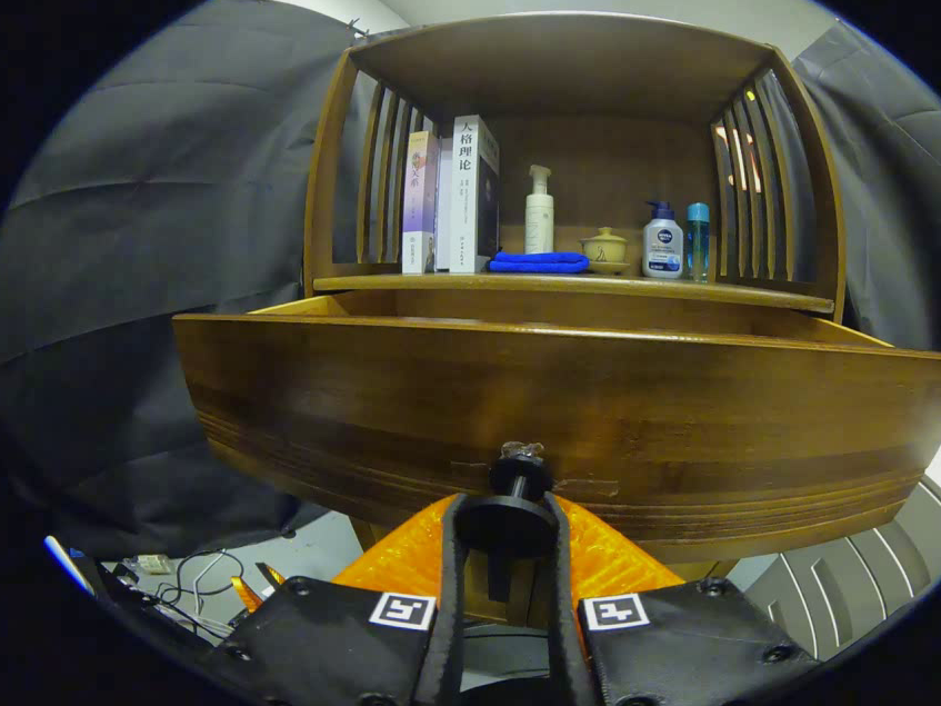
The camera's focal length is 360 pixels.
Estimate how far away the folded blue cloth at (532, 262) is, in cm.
48.6
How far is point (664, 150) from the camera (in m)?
0.52
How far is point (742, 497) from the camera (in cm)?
13.8
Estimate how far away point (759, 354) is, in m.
0.12
